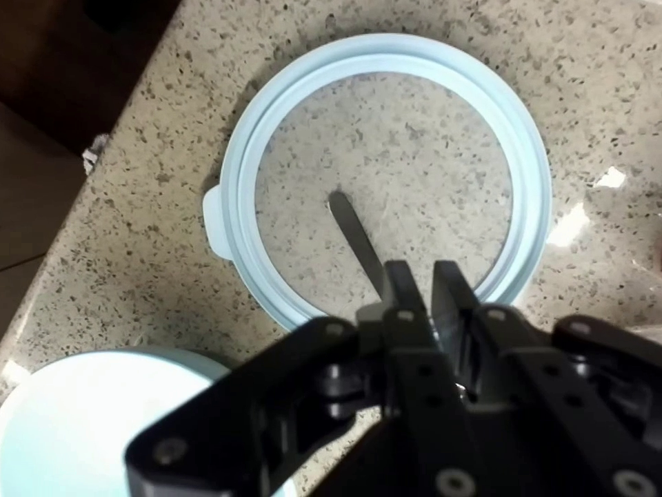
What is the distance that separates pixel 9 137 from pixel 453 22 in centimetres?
103.9

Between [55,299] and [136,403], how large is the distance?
0.093 m

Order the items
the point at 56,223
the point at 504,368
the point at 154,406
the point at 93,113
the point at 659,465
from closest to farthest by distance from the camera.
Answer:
1. the point at 659,465
2. the point at 504,368
3. the point at 154,406
4. the point at 56,223
5. the point at 93,113

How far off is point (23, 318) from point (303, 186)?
225 mm

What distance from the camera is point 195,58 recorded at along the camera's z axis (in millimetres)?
298

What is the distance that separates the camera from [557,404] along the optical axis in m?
0.089

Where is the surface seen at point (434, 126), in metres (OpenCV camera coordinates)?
(0.059, -0.069, 0.287)

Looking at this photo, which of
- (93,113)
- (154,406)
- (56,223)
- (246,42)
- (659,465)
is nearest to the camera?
(659,465)

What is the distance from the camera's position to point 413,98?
285 mm

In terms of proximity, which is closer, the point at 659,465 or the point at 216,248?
the point at 659,465

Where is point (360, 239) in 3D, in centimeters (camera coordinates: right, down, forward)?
(1.8, -0.6, 30.7)

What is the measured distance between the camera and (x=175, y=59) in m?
0.300

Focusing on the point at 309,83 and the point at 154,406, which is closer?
the point at 309,83

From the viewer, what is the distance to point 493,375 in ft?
0.407

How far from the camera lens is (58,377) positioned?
0.954 ft

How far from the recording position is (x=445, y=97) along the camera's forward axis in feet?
0.927

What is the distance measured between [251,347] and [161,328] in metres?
0.064

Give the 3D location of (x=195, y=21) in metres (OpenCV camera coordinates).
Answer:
(-0.078, -0.132, 0.293)

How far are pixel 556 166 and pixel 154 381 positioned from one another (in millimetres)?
282

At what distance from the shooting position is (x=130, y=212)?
0.328 metres

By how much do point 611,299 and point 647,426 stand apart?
211 millimetres

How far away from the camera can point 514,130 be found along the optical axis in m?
0.276

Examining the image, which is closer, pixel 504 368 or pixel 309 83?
pixel 504 368
